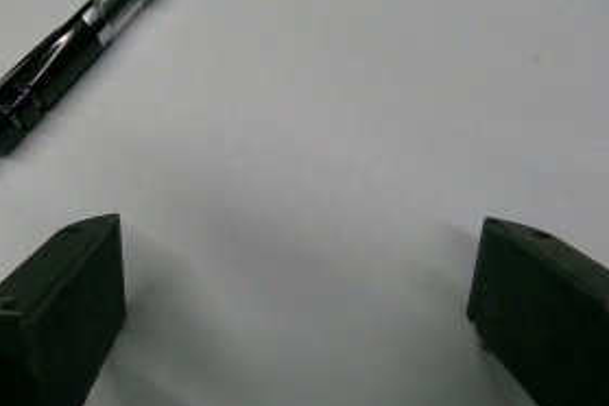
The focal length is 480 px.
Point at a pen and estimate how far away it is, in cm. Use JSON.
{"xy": [1, 114], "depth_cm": 11.8}
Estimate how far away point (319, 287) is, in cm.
10.6
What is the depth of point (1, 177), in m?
0.12
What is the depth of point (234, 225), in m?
0.11
